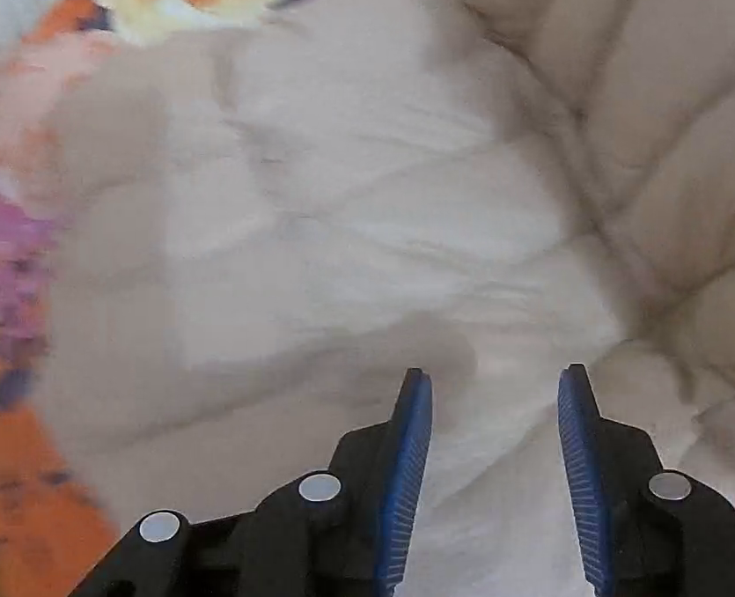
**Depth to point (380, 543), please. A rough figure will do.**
0.07 meters

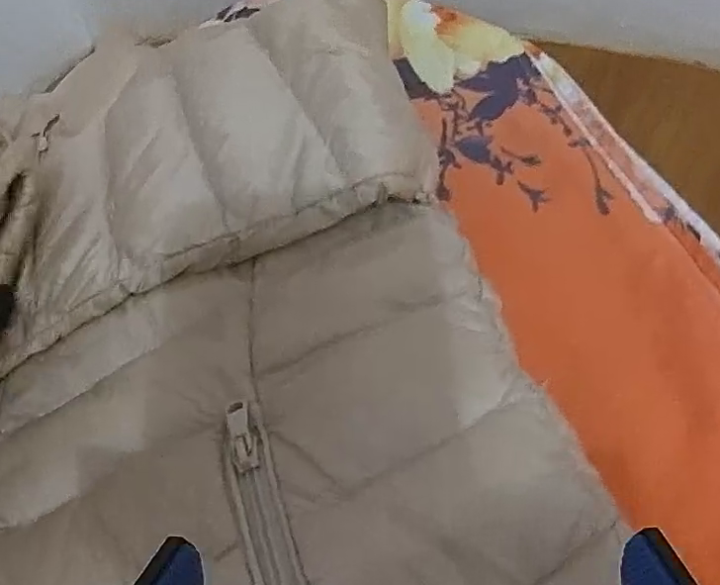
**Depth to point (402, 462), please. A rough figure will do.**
0.16 meters

